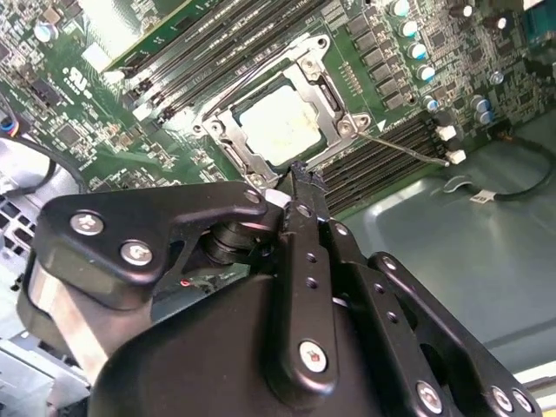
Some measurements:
What's the depth of the spot at pixel (141, 296) in this frame? In cm, please. Roughly is fine.
=> 7 centimetres
Estimate how far from the lens the spot at pixel (375, 342) is. In cm, please. Roughly is fine.
=> 8 centimetres
Depth to the spot at pixel (85, 134), please. In cm, please. Roughly is fine.
=> 23 centimetres
I'm trying to tell which is farther from the camera, the spot at pixel (541, 116) or the spot at pixel (29, 207).
=> The spot at pixel (29, 207)
